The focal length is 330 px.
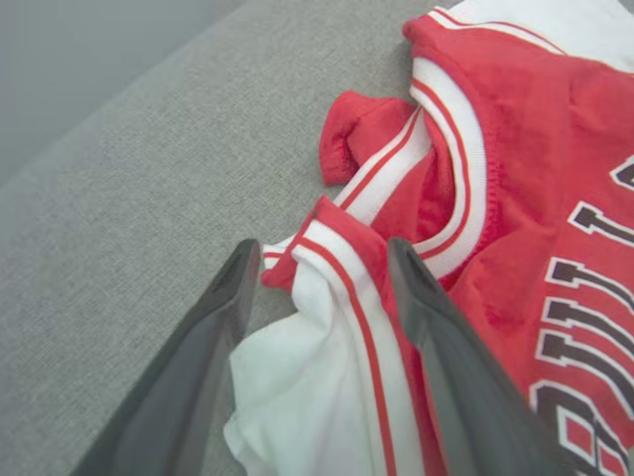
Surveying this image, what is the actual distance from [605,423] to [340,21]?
26.9cm

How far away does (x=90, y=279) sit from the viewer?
6.45 inches

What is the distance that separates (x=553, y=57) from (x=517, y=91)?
1.70 inches

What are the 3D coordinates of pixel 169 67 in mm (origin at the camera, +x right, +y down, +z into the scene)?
(-112, -129, 235)

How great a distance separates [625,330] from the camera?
4.65 inches

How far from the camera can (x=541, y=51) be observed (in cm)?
16.5

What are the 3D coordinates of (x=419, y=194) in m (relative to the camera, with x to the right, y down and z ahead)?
(0.044, -0.019, 0.140)

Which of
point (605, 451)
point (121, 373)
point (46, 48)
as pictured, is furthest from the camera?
point (46, 48)

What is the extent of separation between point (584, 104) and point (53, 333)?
288mm

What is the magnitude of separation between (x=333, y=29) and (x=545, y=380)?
9.51 inches

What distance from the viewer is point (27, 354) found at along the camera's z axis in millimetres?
151

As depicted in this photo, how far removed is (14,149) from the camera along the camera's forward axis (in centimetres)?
36.7

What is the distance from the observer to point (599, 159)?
0.150 metres

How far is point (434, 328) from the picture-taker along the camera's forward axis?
0.243 ft

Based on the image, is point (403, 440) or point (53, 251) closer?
point (403, 440)

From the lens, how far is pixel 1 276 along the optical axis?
169 millimetres

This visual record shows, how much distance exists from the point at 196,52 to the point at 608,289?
0.286 m

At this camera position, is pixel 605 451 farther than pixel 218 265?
No

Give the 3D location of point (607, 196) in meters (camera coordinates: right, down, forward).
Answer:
(0.135, -0.019, 0.147)

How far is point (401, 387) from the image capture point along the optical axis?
0.132 metres

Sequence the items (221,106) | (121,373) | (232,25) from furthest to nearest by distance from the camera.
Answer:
(232,25) → (221,106) → (121,373)

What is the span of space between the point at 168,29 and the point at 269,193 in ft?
1.248

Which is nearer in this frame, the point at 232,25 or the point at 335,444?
the point at 335,444
